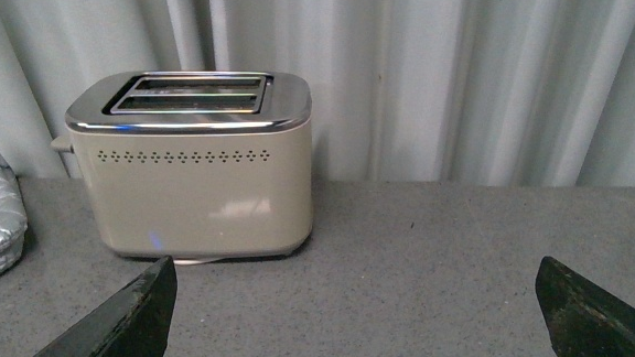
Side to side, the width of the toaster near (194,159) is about 23.7 centimeters.
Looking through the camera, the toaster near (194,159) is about 43.1 centimeters away.
